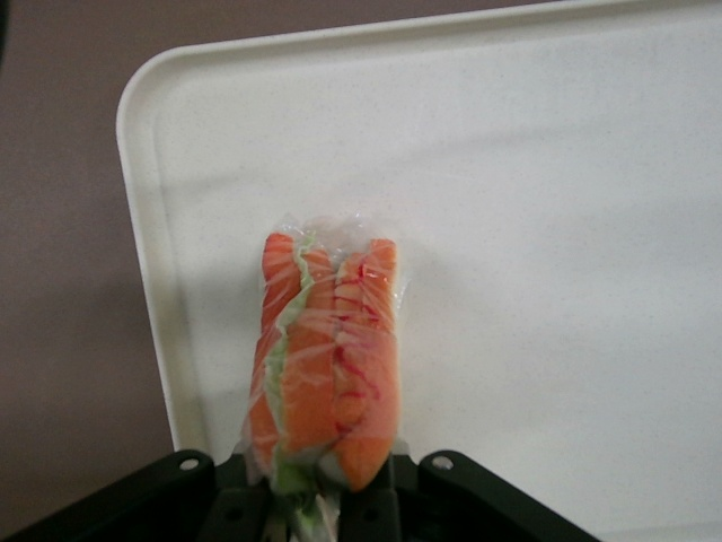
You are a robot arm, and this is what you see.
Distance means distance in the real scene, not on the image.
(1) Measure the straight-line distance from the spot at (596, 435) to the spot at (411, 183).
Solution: 151 millimetres
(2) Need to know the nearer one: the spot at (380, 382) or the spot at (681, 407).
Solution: the spot at (380, 382)
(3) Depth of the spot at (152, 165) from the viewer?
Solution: 193 millimetres
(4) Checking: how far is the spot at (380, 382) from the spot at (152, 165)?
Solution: 146 millimetres
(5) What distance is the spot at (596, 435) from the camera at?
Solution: 212 millimetres
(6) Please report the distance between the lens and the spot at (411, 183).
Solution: 196 millimetres
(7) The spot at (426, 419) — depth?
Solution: 211 millimetres
